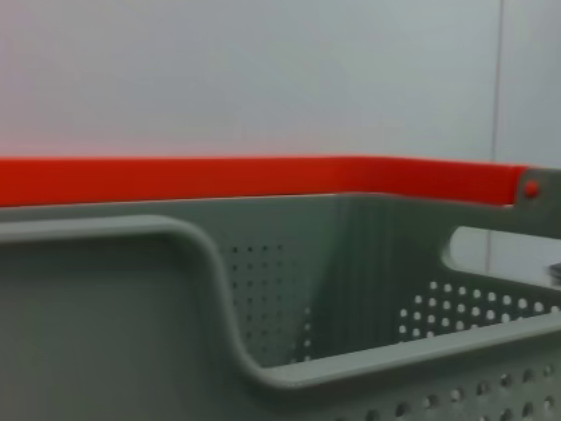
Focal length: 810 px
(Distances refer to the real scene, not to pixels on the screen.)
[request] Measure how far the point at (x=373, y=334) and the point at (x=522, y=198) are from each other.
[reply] 13.0 cm.
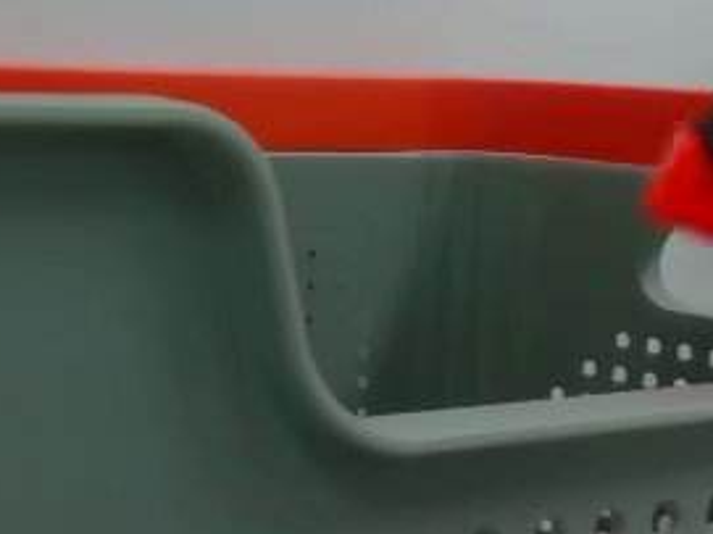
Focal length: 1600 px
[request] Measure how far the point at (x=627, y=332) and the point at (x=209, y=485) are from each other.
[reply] 32.8 cm.
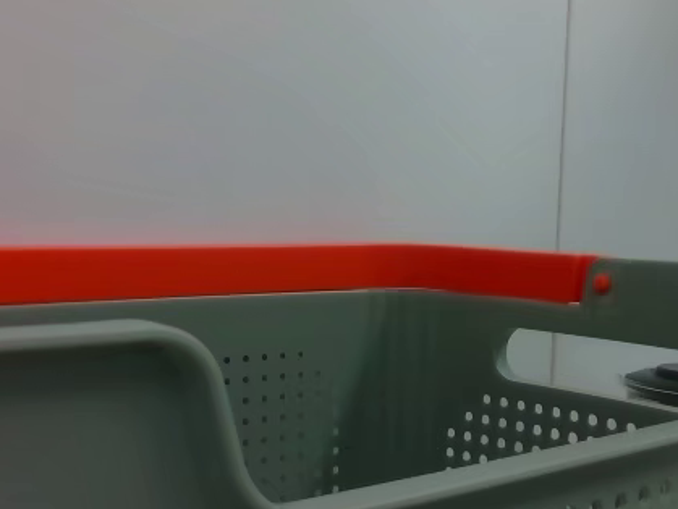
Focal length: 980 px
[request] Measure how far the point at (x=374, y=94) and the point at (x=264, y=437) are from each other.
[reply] 19.3 cm.
